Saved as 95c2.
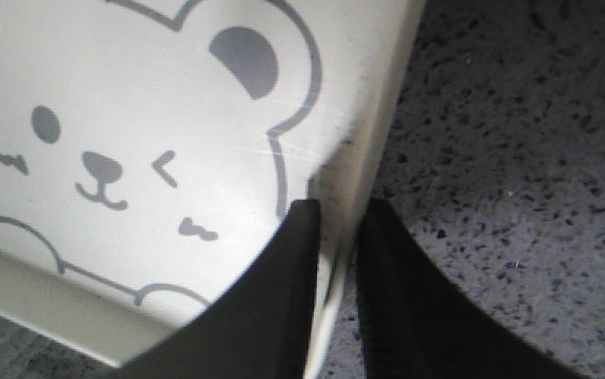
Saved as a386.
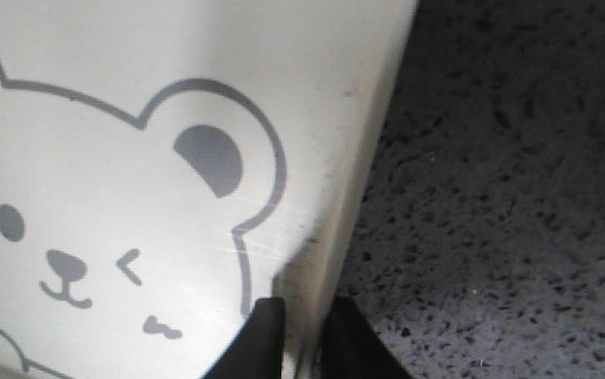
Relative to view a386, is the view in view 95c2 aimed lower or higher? lower
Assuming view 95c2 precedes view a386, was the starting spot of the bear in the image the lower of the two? no
